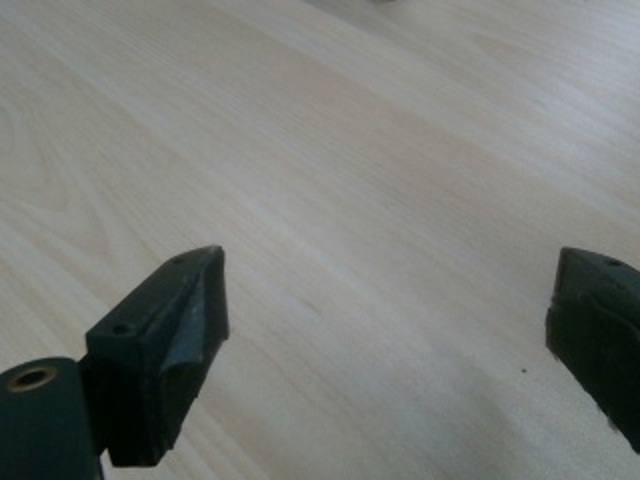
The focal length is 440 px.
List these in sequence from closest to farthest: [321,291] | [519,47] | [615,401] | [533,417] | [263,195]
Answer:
[615,401] < [533,417] < [321,291] < [263,195] < [519,47]

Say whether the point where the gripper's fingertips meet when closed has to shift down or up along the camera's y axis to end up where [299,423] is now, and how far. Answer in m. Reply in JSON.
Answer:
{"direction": "down", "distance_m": 0.046}

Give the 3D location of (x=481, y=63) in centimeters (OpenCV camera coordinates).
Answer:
(7.7, -8.5, 20.2)

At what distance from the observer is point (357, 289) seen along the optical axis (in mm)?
146

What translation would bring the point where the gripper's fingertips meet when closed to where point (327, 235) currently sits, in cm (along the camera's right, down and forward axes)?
(-1.3, -0.8, 4.6)

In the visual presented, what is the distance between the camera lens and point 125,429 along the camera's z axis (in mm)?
68

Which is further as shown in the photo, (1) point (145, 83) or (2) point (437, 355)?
(1) point (145, 83)

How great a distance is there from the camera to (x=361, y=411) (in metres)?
0.125

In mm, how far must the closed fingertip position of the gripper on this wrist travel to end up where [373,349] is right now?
36

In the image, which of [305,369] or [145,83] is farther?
[145,83]

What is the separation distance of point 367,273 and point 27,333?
0.113m

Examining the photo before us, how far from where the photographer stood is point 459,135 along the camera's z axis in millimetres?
179

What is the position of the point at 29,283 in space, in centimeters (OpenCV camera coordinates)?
(-10.1, 1.5, 15.7)

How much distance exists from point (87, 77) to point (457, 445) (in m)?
0.224

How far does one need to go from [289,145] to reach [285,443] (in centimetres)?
11.4

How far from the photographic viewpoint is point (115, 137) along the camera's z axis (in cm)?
19.2

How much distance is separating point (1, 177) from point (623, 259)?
0.241 meters

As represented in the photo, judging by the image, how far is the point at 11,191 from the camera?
18.0 centimetres

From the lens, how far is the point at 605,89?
0.616 ft

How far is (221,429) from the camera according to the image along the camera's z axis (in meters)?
0.126

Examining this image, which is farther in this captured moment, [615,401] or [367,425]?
[367,425]

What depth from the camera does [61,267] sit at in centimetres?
15.9

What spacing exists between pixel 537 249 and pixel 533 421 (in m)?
0.058

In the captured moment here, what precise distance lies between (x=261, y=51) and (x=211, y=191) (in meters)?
0.088

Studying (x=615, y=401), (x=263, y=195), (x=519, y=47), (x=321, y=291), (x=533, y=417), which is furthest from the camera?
(x=519, y=47)

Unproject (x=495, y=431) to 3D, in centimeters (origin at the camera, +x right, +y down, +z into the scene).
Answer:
(4.9, 5.4, 11.9)

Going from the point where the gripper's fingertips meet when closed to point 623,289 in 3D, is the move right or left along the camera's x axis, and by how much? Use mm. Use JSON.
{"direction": "right", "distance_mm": 37}
